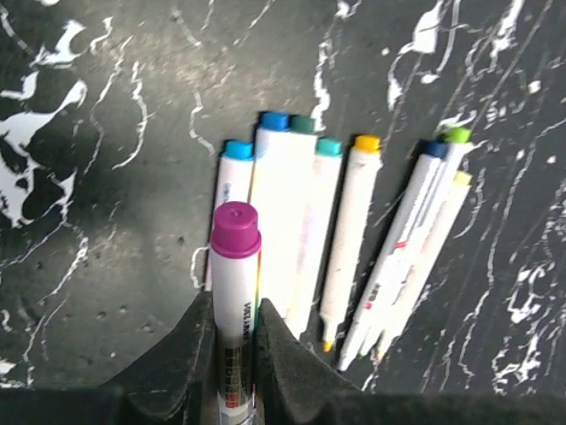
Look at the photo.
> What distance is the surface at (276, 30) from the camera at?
Estimated at 19.4 centimeters.
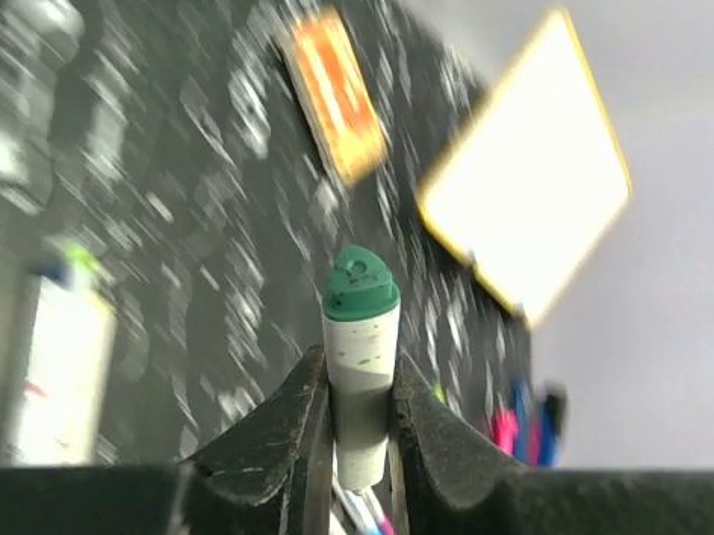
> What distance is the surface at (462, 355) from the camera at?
Estimated at 60.4 centimeters.
